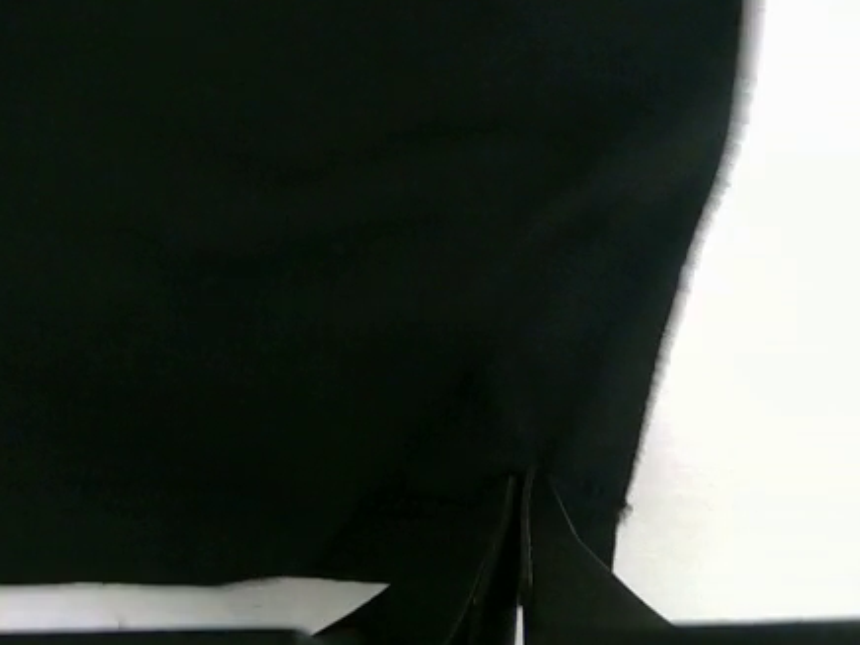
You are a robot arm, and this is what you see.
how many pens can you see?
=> None
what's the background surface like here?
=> It's a plain, bright white surface.
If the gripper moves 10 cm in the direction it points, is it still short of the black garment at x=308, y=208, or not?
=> Nope.
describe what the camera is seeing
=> A large piece of very dark fabric fills most of the view against a white background, with dark gripper fingers at the bottom edge.
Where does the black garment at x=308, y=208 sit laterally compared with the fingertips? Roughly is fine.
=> Left by 4 cm.
